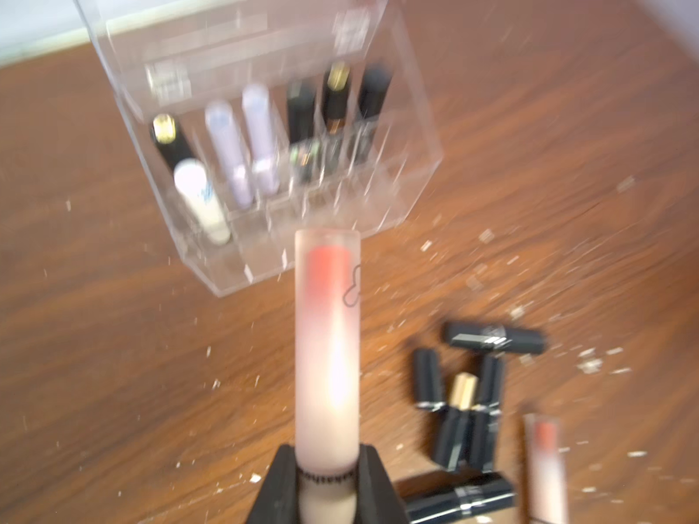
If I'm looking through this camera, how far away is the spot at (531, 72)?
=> about 386 millimeters
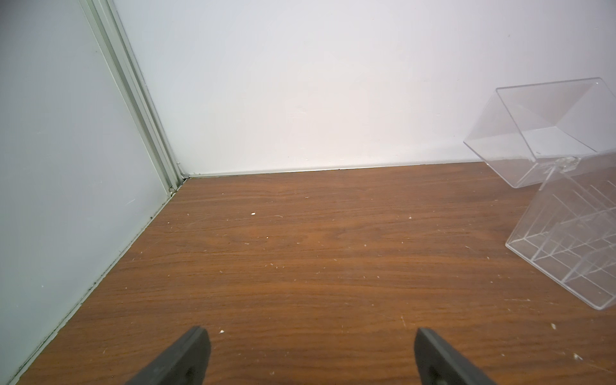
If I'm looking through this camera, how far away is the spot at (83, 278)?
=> about 276 millimeters
